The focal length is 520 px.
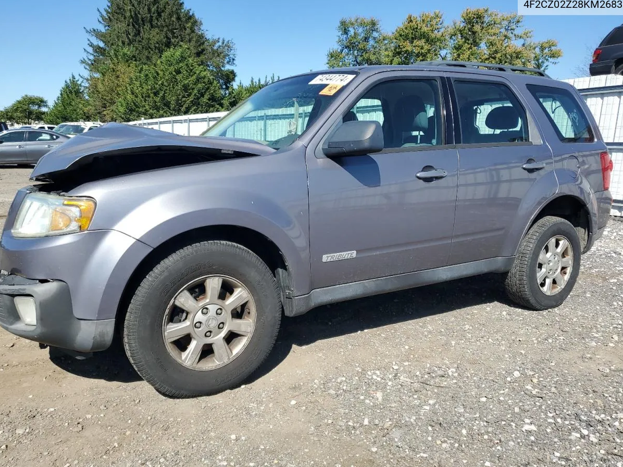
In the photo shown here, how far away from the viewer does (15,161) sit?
18.9 meters

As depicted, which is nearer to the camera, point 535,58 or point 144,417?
point 144,417

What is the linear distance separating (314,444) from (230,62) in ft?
223

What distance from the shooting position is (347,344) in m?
3.77

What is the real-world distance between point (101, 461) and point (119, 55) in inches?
2229

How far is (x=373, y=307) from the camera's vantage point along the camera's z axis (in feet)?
14.9

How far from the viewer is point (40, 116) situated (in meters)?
79.3

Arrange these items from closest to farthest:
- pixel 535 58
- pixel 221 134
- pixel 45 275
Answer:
pixel 45 275 → pixel 221 134 → pixel 535 58

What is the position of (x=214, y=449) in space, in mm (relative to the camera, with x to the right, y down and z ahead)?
(-474, 1057, 2528)

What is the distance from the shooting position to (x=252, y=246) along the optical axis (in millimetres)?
3140

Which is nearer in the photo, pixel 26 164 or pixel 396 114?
pixel 396 114

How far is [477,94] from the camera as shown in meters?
4.05

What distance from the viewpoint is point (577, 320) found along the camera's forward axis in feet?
14.2

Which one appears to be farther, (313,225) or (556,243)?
(556,243)

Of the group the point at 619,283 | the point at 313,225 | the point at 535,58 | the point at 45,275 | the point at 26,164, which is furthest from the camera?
the point at 535,58

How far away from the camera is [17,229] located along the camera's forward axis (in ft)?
9.28

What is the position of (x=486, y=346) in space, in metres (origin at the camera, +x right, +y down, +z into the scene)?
(1.28, 0.82, 3.79)

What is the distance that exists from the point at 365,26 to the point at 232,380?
61.3 meters

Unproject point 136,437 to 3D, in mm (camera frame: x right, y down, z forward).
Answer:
(-886, 1033, 2612)

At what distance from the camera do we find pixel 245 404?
294cm

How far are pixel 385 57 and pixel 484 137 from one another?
1892 inches

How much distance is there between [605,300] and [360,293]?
9.19 ft

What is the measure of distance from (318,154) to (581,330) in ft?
8.63
